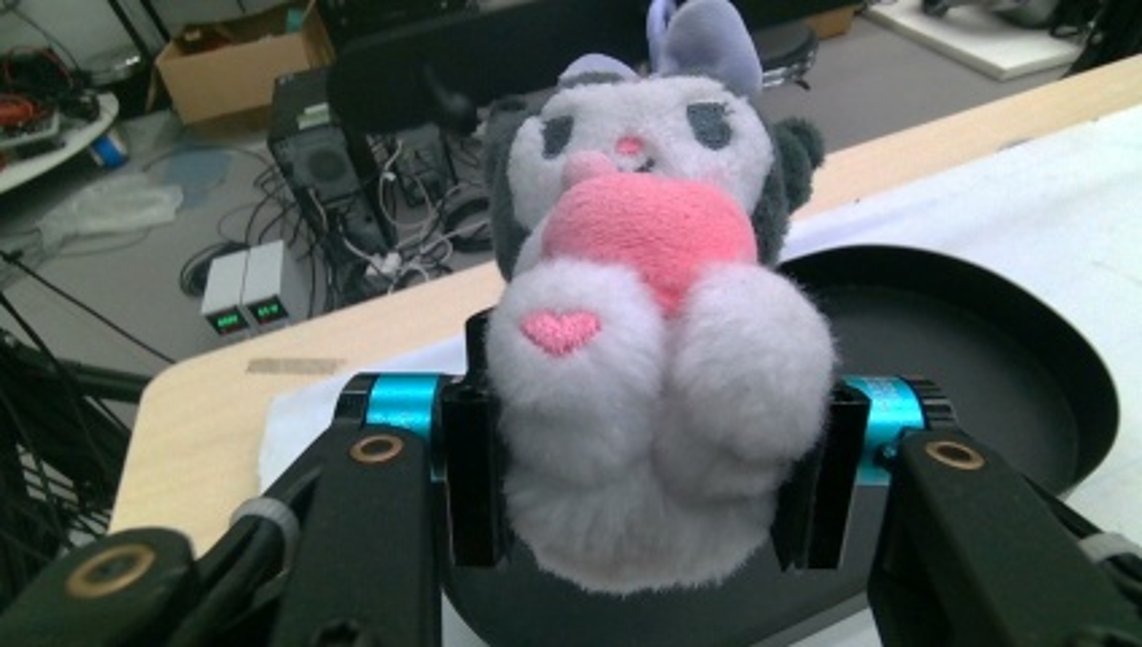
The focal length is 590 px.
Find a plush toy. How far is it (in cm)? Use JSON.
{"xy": [661, 343], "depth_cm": 6.9}
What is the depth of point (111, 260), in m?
1.689
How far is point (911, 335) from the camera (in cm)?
30.5
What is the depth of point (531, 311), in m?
0.071
